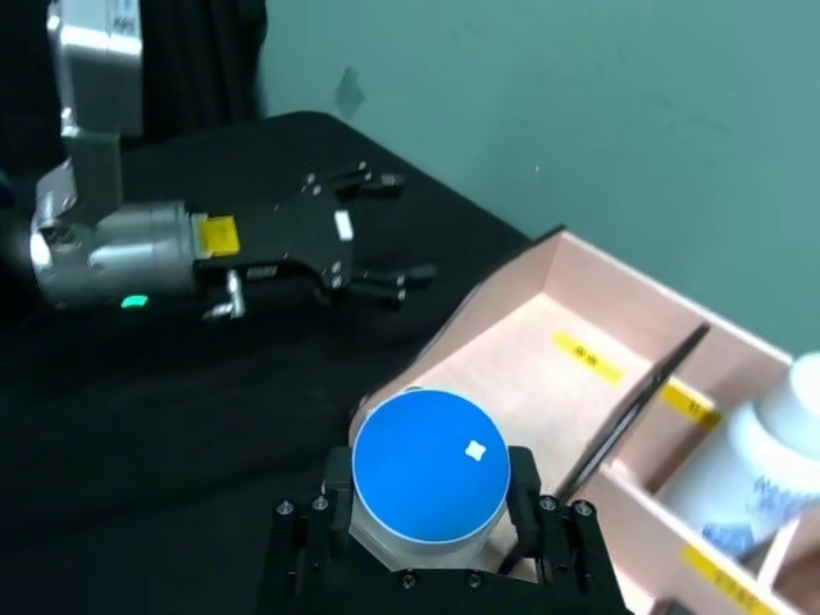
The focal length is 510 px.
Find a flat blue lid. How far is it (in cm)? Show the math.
Location: (431, 467)
Edges: (352, 466), (509, 466)
Size in pixels = 509 − 352 = 157 px
Actual size ≈ 4.6 cm
Distance from the camera = focal length × actual size / size in pixels = 510 × 4.6 / 157 = 14.9 cm
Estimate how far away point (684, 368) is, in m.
0.318
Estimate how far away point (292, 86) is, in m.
0.842
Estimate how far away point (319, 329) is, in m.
0.446
